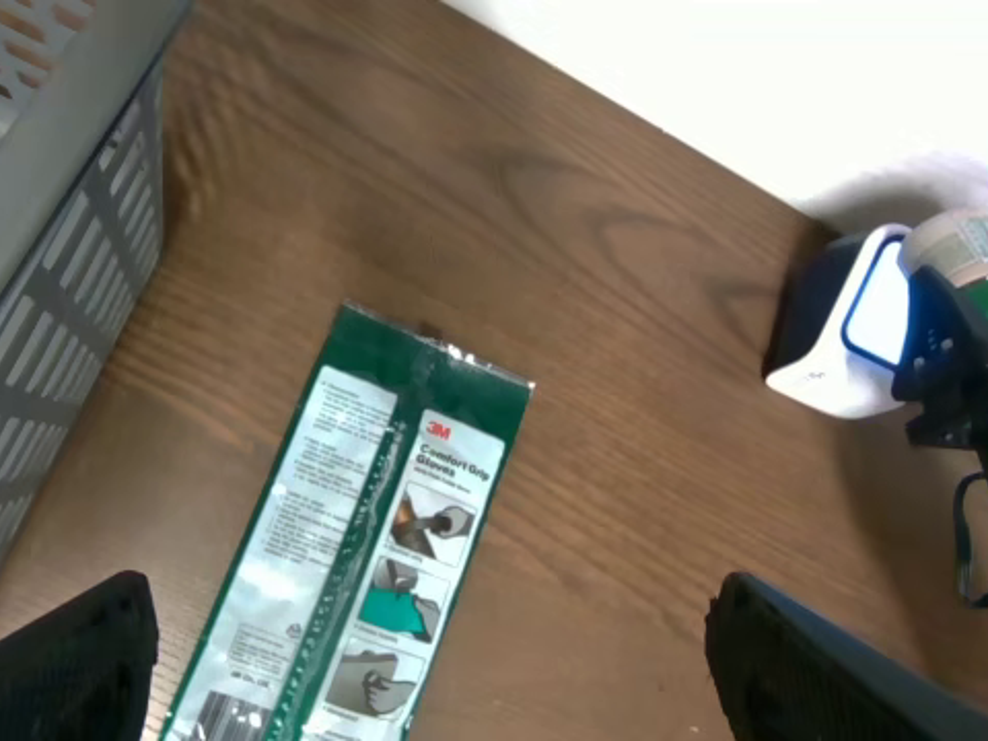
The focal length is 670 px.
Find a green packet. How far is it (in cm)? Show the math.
Location: (336, 600)
Endpoints: (252, 519), (455, 602)
Size in the image = sqrt((455 - 252)**2 + (602 - 519)**2) = 219 px
Real size ~ 13.6 cm
Distance from the camera = focal length * real size / size in the image = 670 * 13.6 / 219 = 41.6 cm
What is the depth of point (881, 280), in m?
0.457
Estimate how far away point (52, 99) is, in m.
0.149
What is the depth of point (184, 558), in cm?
39.3
